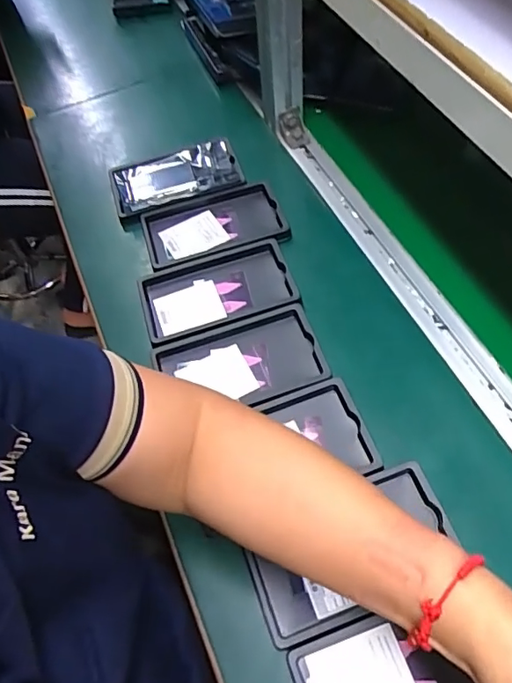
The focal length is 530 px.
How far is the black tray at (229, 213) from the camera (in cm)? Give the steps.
Opposite edges: (145, 242), (280, 209)
Real span ≈ 16.2 cm
Apparent span = √((280 - 145)² + (242 - 209)²) = 139 px
Depth = focal length × real span / apparent span = 530 × 16.2 / 139 = 61.8 cm
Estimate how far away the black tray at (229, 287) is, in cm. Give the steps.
Opposite edges: (145, 314), (287, 268)
Real span ≈ 16.0 cm
Apparent span = √((287 - 145)² + (314 - 268)²) = 149 px
Depth = focal length × real span / apparent span = 530 × 16.0 / 149 = 56.9 cm
